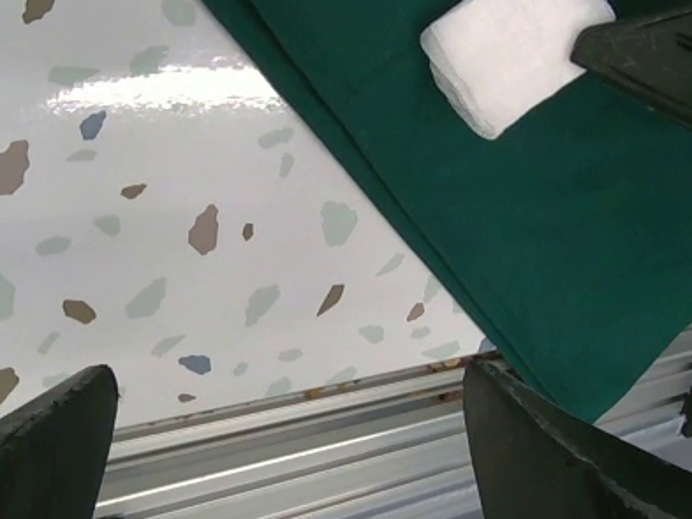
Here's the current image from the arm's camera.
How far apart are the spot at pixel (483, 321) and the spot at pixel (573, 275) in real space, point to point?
0.060 m
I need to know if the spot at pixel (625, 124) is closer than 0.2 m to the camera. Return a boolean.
false
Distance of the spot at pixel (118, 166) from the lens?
0.235 m
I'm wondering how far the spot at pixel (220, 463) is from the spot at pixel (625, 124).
0.258 m
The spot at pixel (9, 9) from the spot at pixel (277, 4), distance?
0.084 m
